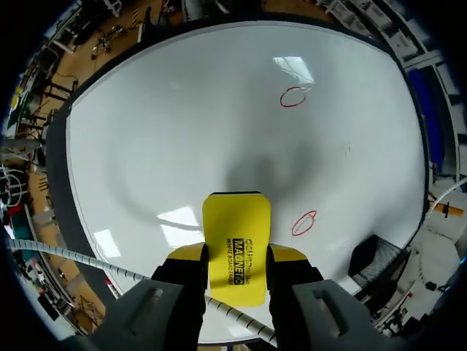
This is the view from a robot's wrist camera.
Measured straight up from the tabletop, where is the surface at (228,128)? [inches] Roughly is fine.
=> 0
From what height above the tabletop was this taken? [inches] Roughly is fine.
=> 7
